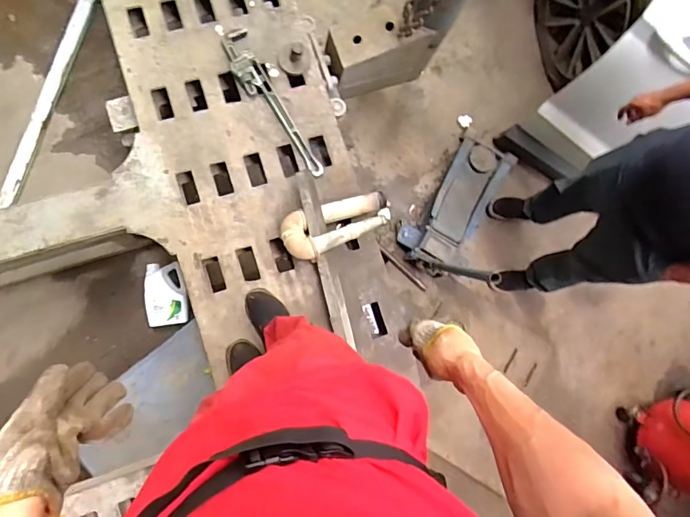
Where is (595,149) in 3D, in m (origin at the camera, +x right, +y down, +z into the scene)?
(0.871, -0.379, 1.667)

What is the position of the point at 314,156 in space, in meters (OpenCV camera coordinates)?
(-0.101, -0.326, 1.478)

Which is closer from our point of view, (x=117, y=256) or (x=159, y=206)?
(x=159, y=206)

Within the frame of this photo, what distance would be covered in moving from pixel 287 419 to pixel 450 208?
170.5 cm

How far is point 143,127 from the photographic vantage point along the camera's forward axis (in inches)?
55.82

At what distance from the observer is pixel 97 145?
1.862 m

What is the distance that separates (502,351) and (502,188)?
736mm

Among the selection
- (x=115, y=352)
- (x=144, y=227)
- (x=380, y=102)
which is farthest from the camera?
(x=380, y=102)

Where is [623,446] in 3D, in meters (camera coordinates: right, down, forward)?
(1.292, 0.880, 2.236)

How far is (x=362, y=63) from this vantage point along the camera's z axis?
1597mm

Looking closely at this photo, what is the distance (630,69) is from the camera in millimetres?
1505

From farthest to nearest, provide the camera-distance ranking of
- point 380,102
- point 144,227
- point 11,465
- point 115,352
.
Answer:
point 380,102
point 115,352
point 144,227
point 11,465

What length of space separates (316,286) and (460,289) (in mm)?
893

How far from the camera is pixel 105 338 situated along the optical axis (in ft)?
5.858

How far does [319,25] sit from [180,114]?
37.37 inches

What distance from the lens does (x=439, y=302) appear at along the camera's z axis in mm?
2075

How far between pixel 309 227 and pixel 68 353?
3.770ft

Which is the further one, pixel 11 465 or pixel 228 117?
pixel 228 117

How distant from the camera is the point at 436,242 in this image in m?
1.944

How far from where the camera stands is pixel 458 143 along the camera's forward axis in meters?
2.122

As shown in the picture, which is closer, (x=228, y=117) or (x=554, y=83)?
(x=228, y=117)

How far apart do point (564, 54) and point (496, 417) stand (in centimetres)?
202.7

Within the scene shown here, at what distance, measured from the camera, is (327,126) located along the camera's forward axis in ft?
4.913
